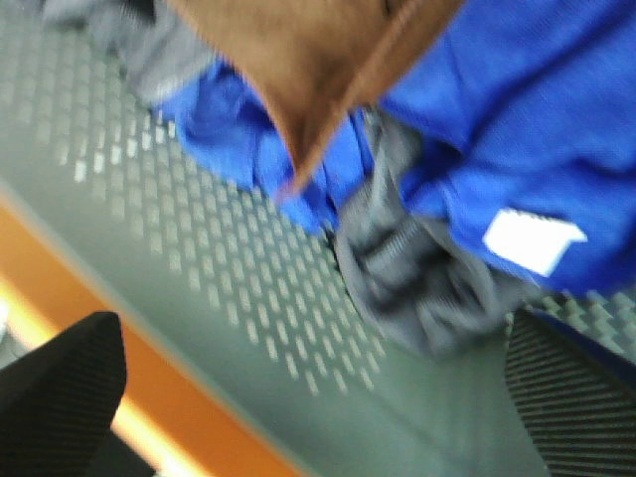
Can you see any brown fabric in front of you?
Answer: Yes, there is brown fabric at the top of the view.
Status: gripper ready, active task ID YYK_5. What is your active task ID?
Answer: My active task ID is YYK_5.
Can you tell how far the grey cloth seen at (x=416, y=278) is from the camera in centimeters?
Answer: 24.3
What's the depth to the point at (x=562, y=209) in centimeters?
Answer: 20.3
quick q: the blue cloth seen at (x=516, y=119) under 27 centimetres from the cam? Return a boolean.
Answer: true
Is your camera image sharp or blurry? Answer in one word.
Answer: Blurry
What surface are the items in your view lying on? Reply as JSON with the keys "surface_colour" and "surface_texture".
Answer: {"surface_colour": "grey", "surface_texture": "perforated"}
